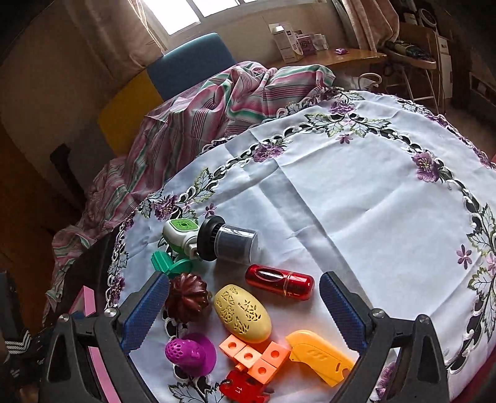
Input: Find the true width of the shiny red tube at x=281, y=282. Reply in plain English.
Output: The span of the shiny red tube at x=281, y=282 from edge to edge is 25 millimeters.
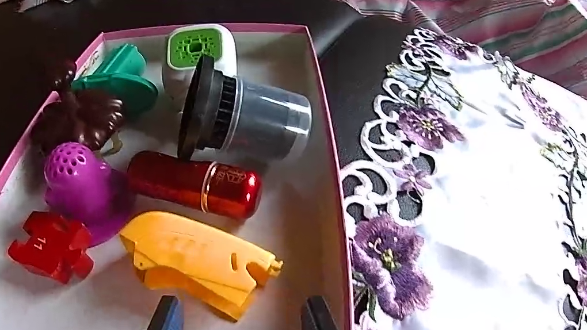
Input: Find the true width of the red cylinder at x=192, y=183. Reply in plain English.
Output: The span of the red cylinder at x=192, y=183 from edge to edge is 24 millimeters.
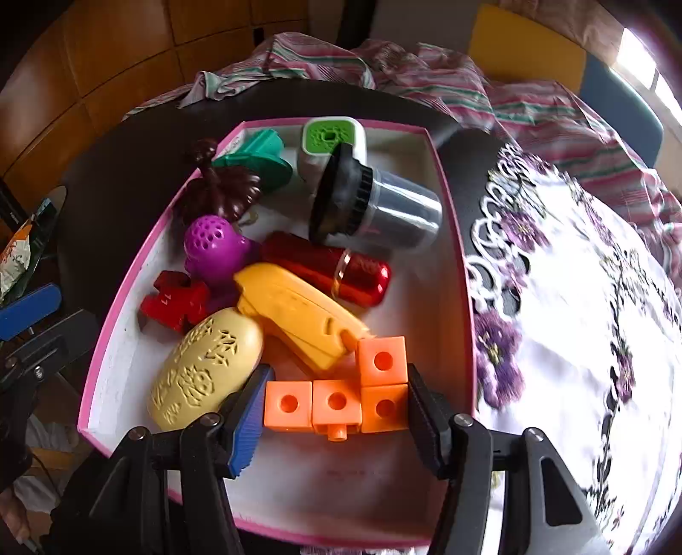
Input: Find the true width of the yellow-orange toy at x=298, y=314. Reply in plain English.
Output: The span of the yellow-orange toy at x=298, y=314 from edge to edge is 28 millimeters.
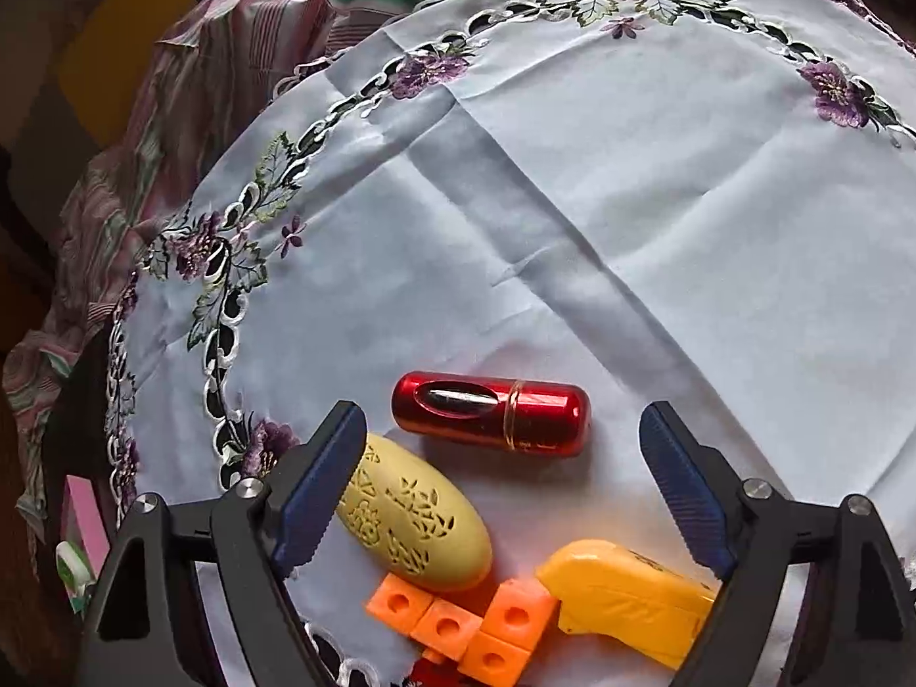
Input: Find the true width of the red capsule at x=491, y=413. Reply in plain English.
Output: The span of the red capsule at x=491, y=413 from edge to edge is 24 millimeters.
